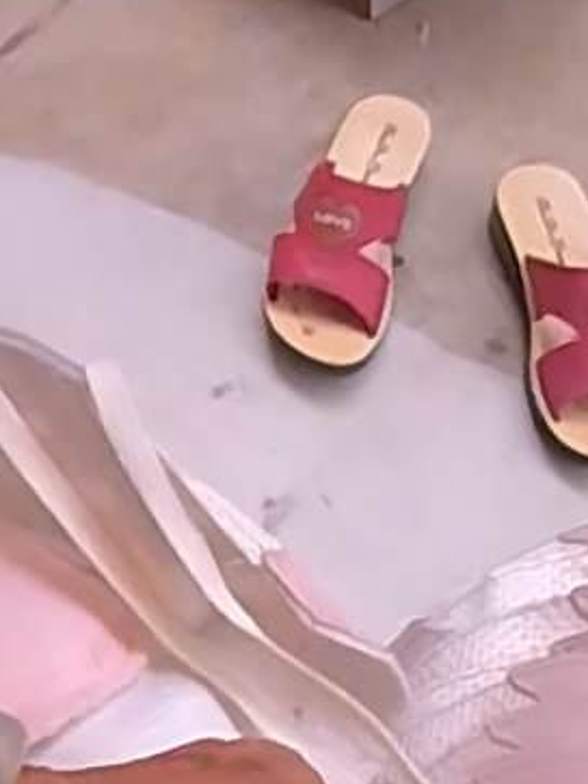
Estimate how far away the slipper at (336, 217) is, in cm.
89.8
